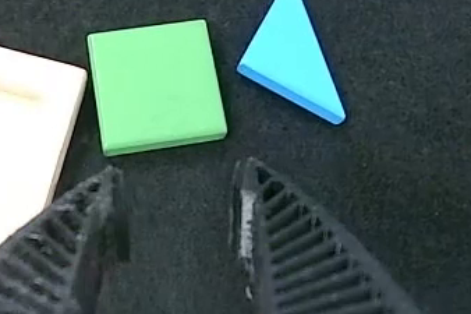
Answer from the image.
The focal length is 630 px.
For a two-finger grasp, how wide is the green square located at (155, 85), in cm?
Around 3.5 cm, I'd say.
